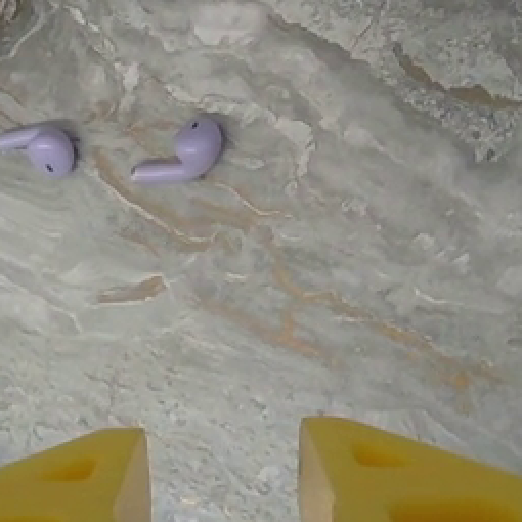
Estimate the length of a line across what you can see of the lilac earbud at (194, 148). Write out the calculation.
True size: about 2.8 cm
Edges: (154, 184), (219, 128)
Size in pixels = sqrt((219 - 154)^2 + (184 - 128)^2) = 86 px
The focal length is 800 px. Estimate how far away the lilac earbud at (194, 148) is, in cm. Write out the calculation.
Distance = focal length * true size / size in pixels = 800 * 2.8 / 86 = 26.0 cm
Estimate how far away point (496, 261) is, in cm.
22.3
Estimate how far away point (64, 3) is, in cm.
28.3
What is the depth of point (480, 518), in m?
0.07
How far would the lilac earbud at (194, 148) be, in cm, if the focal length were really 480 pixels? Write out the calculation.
Distance = focal length * true size / size in pixels = 480 * 2.8 / 86 = 15.6 cm
